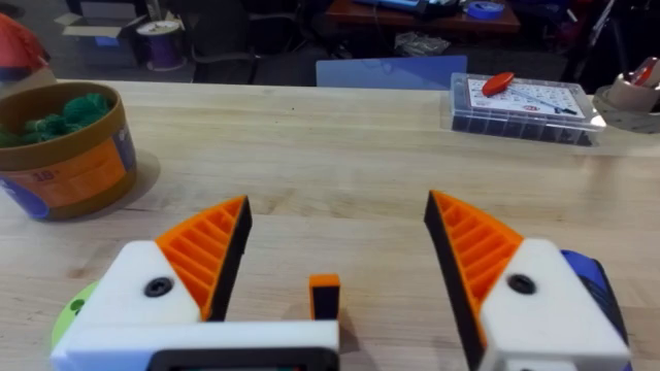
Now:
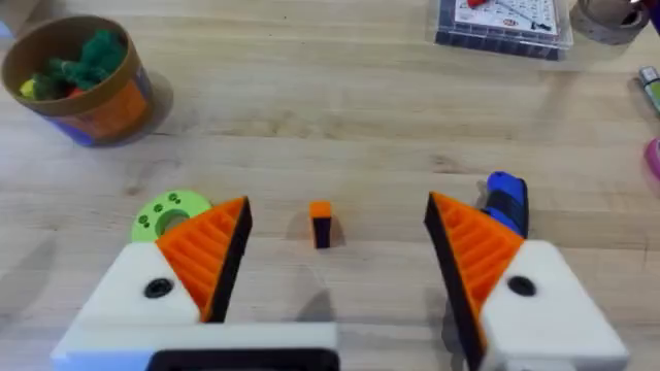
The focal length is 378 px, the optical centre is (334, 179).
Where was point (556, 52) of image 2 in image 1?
[587, 137]
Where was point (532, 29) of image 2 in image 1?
[557, 113]
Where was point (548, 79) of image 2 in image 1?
[585, 163]
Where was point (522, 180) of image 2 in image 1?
[596, 261]
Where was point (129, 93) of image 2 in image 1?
[105, 155]
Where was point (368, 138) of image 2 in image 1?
[385, 217]
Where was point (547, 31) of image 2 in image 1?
[573, 115]
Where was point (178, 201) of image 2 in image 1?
hidden
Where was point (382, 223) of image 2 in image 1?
[410, 320]
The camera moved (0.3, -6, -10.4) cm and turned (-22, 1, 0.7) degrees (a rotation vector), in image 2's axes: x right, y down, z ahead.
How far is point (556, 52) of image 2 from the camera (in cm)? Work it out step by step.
Same point in image 1: (587, 137)
Lens distortion: small
With the camera's turn undone = (587, 137) rotated by (22, -1, -0.7) degrees = (608, -27)
Parallax in y = -27 − 52 = -79 px
Pixels from centre = -27 − 179 = -206 px
Depth = (focal length × move down − pixels from centre × move ahead) / parallax = (378 × (-6) − (-206) × (-10.4)) / (-79) = (-2268 − 2142.4) / (-79) = -4410.4 / (-79) = 55.8 cm
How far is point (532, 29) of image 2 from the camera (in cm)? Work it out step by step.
Same point in image 1: (557, 113)
Lens distortion: small
With the camera's turn undone = (557, 113) rotated by (22, -1, -0.7) degrees = (581, -58)
Parallax in y = -58 − 29 = -87 px
Pixels from centre = -58 − 179 = -237 px
Depth = (focal length × move down − pixels from centre × move ahead) / parallax = (378 × (-6) − (-237) × (-10.4)) / (-87) = (-2268 − 2464.8) / (-87) = -4732.8 / (-87) = 54.4 cm
